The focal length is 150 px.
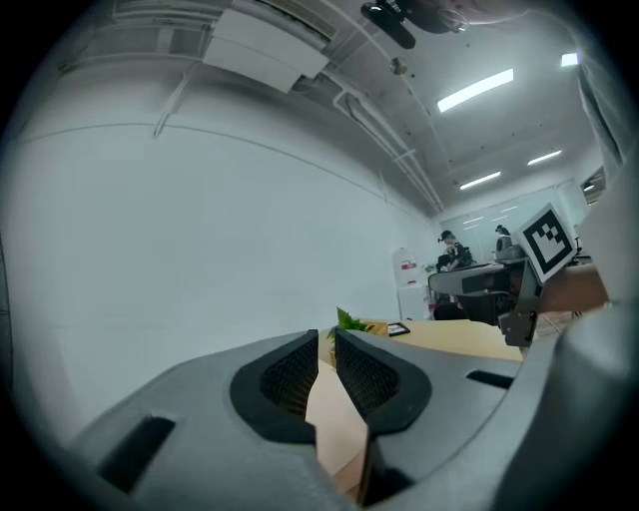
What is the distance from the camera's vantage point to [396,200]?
2505 millimetres

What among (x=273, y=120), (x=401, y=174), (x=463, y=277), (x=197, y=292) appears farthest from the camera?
(x=401, y=174)

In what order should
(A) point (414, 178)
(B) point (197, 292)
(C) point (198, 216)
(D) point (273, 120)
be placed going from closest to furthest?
1. (B) point (197, 292)
2. (C) point (198, 216)
3. (D) point (273, 120)
4. (A) point (414, 178)

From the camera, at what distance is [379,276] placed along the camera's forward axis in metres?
1.573

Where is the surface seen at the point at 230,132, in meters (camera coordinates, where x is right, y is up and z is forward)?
(-0.666, 0.878, 0.795)

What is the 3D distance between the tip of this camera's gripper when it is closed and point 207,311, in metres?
0.760

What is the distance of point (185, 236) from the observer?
57.6cm

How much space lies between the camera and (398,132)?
2325mm

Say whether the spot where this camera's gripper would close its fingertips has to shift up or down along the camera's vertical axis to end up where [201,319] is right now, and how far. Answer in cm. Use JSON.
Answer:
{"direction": "down", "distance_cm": 24.8}

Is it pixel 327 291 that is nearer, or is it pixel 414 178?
pixel 327 291

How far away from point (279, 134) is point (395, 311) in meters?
2.242

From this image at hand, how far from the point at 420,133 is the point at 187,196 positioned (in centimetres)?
389.7

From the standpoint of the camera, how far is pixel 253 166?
2.877 feet

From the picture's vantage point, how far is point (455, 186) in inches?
133.43

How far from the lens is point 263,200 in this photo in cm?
88.7

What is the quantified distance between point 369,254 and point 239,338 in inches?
52.48

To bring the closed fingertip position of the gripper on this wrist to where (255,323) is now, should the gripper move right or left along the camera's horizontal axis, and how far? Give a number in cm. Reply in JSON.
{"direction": "left", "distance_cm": 36.8}

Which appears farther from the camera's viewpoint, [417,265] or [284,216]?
[417,265]

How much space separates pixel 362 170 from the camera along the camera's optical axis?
74.54 inches

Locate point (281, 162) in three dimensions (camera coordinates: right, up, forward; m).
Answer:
(-0.328, 0.719, 1.035)

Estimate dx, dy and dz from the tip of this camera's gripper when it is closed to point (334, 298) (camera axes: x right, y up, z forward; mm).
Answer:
(77, -276, 991)

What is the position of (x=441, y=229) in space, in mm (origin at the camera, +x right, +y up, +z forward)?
(3895, 861, 4204)

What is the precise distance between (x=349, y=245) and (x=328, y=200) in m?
0.443

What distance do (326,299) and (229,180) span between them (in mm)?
1012

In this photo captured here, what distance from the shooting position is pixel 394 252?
186.3 centimetres

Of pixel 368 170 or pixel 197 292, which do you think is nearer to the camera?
pixel 197 292

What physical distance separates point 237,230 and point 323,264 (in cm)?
62.4
